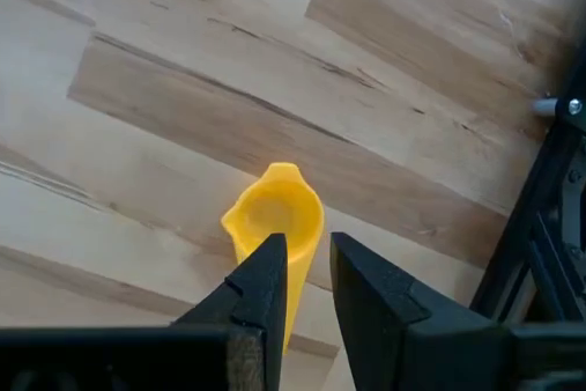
Taken left-right from the claw, the yellow cup at pixel (x=277, y=207) is located 0.9 cm to the left.
Depth-wise, along the approach, the yellow cup at pixel (x=277, y=207) lies in front of the fingers by 10.6 cm.
